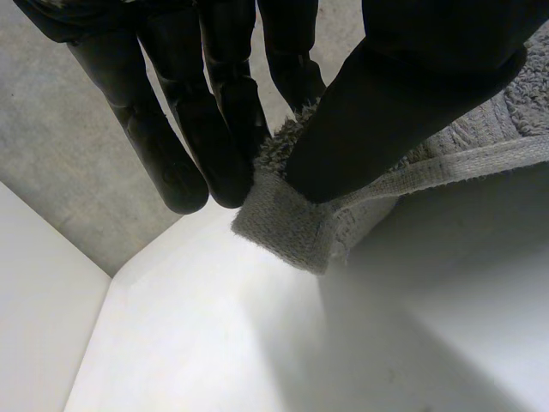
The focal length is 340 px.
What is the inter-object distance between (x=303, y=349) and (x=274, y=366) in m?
0.024

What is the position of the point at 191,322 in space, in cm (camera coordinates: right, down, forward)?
(-8.5, 11.5, 34.1)

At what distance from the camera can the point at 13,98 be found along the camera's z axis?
1.857ft

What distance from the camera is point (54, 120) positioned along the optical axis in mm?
591

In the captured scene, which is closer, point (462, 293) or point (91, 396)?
point (462, 293)

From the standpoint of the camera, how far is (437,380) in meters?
0.158

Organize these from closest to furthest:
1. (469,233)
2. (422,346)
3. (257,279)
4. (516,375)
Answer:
(516,375) → (422,346) → (469,233) → (257,279)

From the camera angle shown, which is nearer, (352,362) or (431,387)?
(431,387)

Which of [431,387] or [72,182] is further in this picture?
[72,182]

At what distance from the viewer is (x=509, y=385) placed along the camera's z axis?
0.460ft

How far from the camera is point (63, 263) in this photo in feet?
1.893

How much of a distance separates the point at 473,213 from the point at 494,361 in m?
0.105

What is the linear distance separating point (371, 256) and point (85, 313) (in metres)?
0.484

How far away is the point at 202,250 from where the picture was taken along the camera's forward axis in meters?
0.478

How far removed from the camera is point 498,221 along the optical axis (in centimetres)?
20.7

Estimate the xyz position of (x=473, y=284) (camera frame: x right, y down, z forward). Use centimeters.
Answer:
(10.9, 4.2, 18.5)

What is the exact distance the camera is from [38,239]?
0.566 meters

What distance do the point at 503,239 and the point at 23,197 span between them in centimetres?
72.7

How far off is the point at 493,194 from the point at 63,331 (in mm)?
536

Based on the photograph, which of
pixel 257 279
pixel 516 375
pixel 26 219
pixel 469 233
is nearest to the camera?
pixel 516 375

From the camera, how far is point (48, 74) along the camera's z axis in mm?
569

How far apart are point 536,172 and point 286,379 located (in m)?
0.212

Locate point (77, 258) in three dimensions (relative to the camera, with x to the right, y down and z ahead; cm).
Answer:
(-36.9, 9.3, 62.5)
